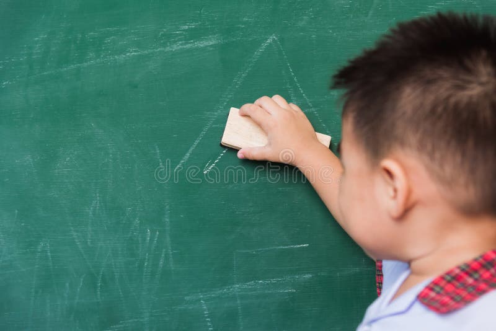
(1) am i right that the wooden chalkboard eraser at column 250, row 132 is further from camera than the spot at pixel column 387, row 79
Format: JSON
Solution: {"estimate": true}
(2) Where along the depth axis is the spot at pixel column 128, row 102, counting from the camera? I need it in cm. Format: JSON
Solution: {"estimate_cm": 77.7}
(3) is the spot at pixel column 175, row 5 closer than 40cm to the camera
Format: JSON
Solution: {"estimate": false}
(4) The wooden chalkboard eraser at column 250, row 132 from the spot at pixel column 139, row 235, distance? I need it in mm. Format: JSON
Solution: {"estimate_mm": 183}
